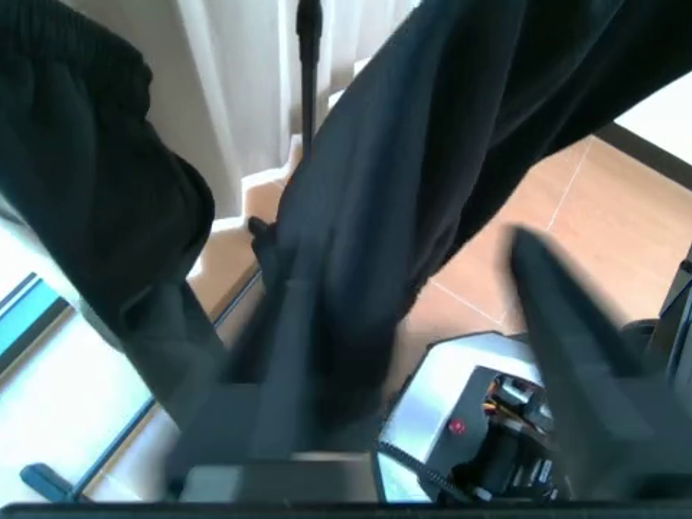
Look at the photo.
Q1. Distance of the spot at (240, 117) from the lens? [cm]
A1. 115.1

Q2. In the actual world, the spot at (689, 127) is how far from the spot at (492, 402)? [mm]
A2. 1110

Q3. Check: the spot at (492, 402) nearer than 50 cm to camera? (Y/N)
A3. N.

